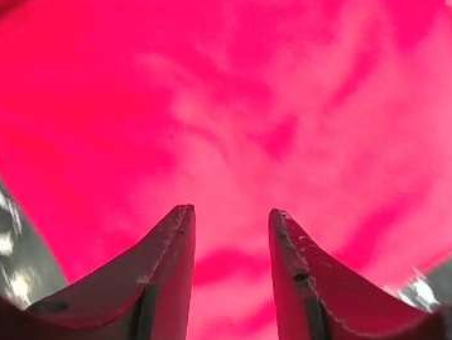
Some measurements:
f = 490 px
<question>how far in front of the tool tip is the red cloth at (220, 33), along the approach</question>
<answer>0.078 m.</answer>
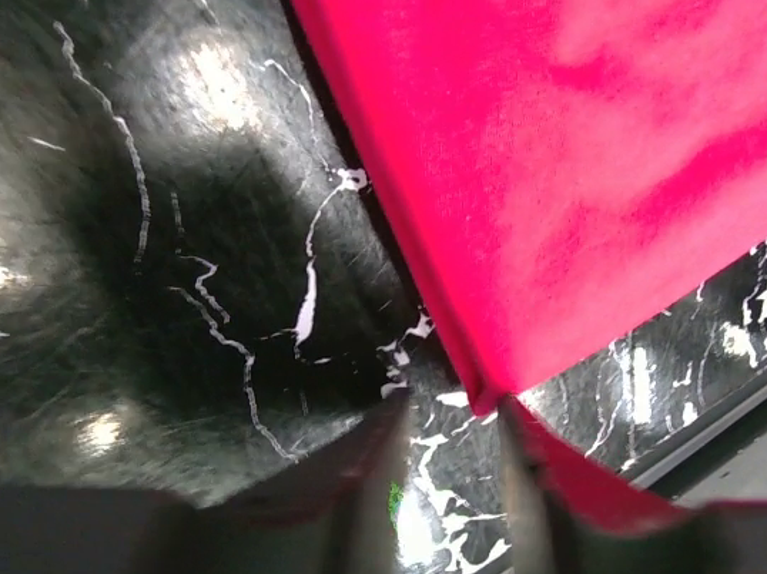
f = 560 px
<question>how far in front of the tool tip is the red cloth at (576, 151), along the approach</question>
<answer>0.038 m.</answer>
